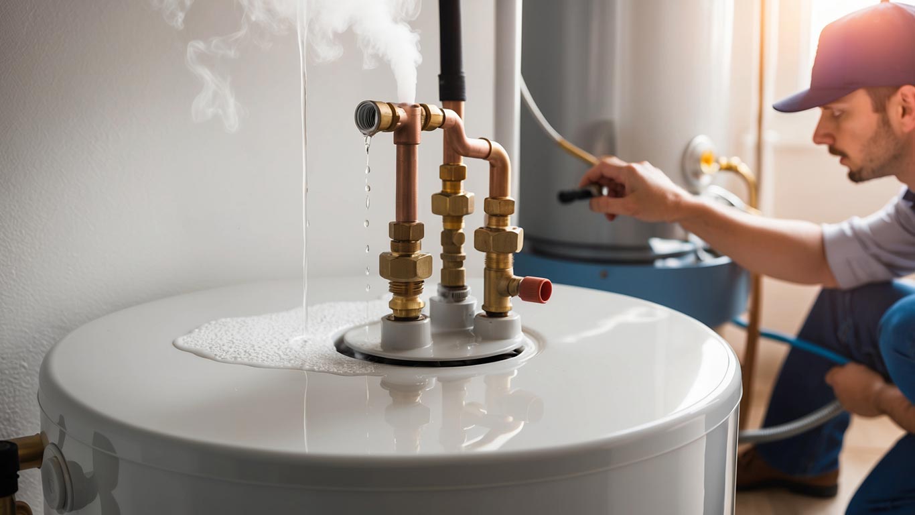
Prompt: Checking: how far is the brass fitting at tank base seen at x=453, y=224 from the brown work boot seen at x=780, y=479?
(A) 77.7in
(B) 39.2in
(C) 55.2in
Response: (B)

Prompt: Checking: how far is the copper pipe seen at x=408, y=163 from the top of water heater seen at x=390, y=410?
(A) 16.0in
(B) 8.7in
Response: (B)

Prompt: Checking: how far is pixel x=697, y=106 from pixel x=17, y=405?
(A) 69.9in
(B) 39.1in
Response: (B)

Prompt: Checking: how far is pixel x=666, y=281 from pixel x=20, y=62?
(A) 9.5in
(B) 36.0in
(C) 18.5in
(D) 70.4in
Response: (B)

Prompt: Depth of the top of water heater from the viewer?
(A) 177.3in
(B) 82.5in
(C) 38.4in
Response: (C)

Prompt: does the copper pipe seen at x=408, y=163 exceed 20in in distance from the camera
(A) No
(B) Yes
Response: (B)

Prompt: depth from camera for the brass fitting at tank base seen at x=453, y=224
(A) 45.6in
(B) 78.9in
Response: (A)

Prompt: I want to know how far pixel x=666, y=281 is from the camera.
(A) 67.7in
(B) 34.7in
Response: (A)

